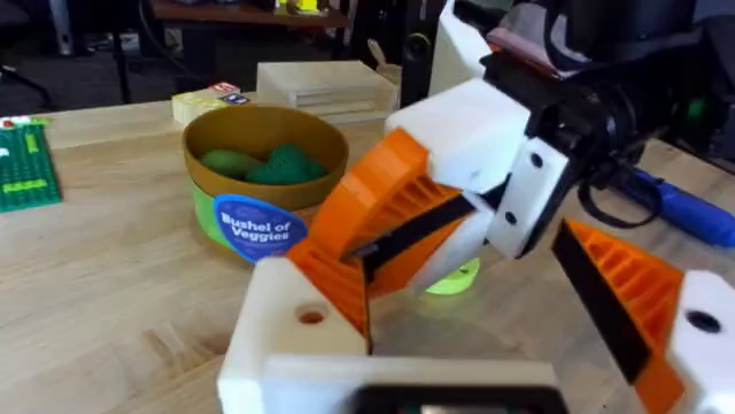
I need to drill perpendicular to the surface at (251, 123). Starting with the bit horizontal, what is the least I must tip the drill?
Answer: Approx. 10 degrees.
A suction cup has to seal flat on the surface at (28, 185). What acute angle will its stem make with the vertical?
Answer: Approx. 2 degrees.
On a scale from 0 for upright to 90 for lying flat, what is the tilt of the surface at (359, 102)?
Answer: Approx. 25 degrees.
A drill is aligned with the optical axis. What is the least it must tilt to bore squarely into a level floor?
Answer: Approx. 55 degrees.
